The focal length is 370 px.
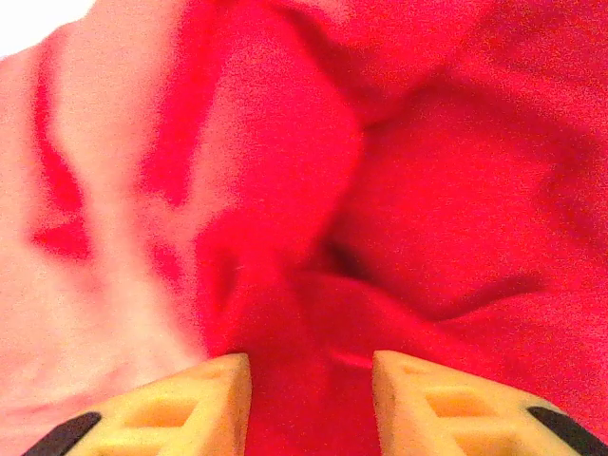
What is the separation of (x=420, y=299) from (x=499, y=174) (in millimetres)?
44

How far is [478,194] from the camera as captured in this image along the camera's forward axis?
0.111 m

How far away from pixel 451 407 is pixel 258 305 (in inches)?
1.98

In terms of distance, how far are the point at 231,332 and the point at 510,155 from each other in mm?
95

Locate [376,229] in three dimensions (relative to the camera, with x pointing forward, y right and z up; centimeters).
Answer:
(11.4, 2.1, -0.1)

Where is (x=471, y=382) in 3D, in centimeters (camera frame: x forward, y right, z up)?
(7.2, 3.2, -3.0)

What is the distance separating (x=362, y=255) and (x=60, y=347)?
11.8 cm

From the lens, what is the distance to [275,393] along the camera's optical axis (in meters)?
0.102

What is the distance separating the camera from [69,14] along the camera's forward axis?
0.138m

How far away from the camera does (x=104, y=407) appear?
66mm

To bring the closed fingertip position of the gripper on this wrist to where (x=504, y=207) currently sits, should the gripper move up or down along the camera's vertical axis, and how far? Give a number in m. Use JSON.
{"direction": "up", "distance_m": 0.042}

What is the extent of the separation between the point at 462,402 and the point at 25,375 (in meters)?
0.162

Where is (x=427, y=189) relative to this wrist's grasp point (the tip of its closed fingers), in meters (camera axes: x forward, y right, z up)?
(0.021, 0.036, 0.047)

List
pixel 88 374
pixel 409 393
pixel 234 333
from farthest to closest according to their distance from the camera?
pixel 88 374 → pixel 234 333 → pixel 409 393

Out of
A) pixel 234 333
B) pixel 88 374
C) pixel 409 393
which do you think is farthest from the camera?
pixel 88 374

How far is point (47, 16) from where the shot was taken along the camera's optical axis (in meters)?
0.140

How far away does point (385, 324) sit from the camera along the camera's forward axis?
11.0cm

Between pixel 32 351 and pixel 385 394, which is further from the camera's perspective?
pixel 32 351

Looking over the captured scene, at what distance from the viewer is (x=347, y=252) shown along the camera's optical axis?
115mm

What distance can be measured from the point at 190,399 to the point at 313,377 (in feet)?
0.145

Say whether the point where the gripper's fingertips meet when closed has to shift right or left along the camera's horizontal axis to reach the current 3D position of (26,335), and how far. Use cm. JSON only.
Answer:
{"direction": "left", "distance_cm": 10.9}

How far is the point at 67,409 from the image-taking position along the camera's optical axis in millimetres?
144

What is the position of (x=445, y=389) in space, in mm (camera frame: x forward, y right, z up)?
(71, 27, -31)

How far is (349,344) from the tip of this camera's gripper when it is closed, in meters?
0.022

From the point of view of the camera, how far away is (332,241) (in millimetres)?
115

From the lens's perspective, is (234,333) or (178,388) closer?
(178,388)
